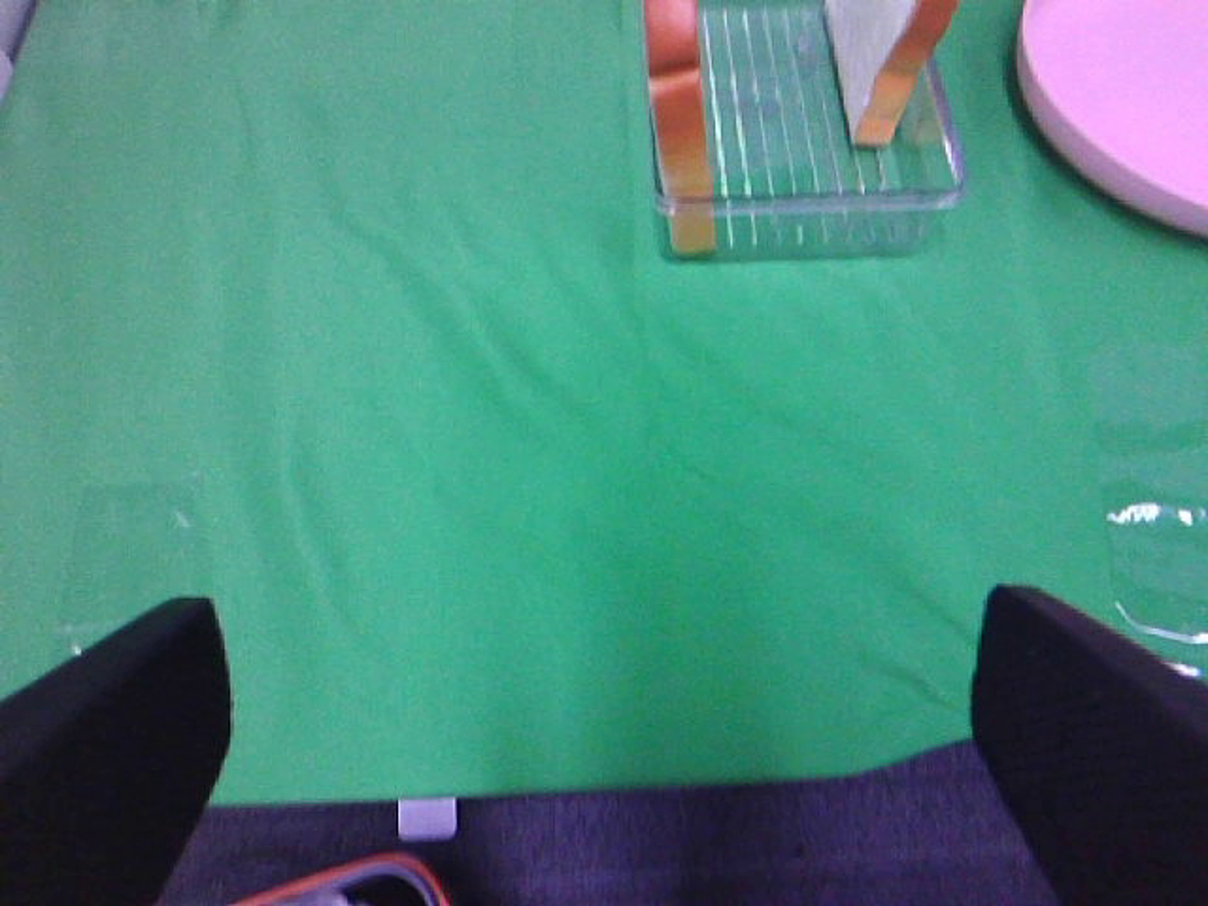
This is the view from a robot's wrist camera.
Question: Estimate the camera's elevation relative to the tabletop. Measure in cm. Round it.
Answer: 35 cm.

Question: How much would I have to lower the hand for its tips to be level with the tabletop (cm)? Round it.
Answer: 23 cm.

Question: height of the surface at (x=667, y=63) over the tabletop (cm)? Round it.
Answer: 11 cm.

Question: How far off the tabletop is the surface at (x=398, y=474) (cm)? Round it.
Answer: 0 cm.

